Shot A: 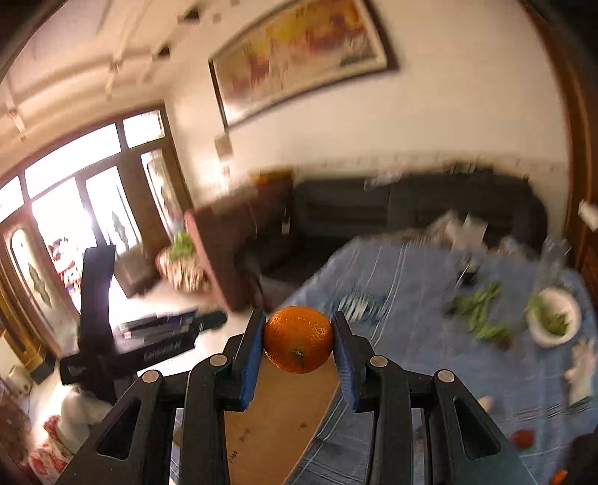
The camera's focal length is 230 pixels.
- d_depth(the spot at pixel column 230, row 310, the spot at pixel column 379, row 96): 0.60 meters
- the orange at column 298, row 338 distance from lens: 0.10 meters
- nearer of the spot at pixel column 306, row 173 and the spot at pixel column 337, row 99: The spot at pixel column 337, row 99
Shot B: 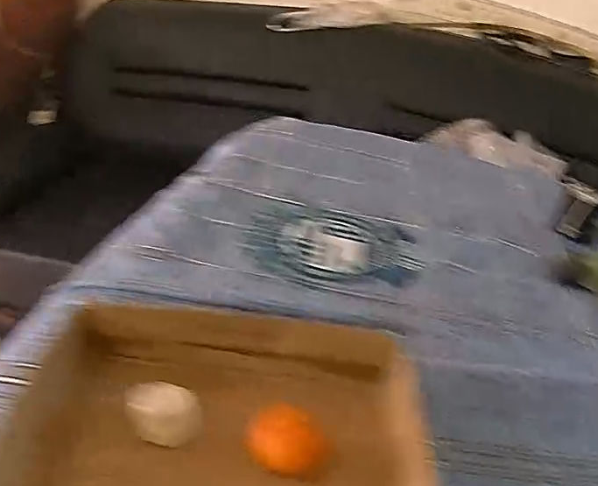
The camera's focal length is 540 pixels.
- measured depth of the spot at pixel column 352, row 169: 0.64 meters
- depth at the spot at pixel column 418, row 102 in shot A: 1.08 meters
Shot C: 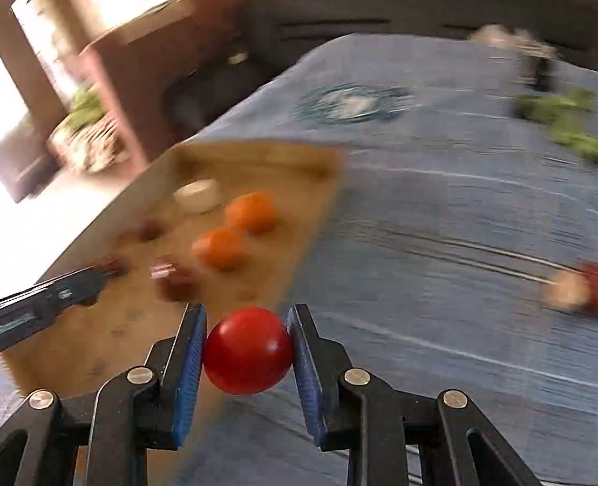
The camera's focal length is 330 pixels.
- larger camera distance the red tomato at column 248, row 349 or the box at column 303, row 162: The box
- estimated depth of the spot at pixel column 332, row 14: 1.19 meters
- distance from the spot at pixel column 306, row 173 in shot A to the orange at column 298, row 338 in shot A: 1.99 meters
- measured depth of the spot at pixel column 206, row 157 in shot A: 2.66 meters
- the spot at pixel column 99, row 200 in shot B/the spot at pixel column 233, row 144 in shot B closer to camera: The spot at pixel column 233, row 144 in shot B
